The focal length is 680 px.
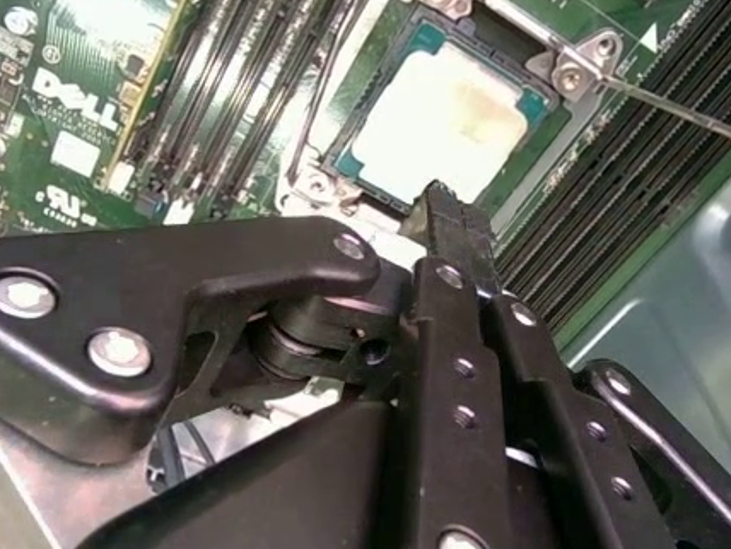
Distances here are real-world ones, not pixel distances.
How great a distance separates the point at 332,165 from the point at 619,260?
4.13 inches

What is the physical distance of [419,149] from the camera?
20.6cm

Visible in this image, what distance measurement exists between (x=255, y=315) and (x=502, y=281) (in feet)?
0.477

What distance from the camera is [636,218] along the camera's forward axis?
224mm

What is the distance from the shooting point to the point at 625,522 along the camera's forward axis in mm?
76

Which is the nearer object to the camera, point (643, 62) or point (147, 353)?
point (147, 353)

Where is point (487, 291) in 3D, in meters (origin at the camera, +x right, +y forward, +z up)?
(0.023, 0.129, -0.003)

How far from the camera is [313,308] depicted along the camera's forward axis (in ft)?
0.350

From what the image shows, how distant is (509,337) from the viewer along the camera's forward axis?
11.6 centimetres

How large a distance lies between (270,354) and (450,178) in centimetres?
11.8

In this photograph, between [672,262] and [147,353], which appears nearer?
[147,353]

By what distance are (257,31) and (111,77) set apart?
0.048 meters

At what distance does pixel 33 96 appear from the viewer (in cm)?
21.1

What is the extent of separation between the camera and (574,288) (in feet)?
0.789

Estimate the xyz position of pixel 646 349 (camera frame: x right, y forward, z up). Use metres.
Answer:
(0.093, 0.220, -0.025)

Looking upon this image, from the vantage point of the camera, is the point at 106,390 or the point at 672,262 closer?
the point at 106,390

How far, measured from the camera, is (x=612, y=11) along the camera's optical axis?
0.190 metres
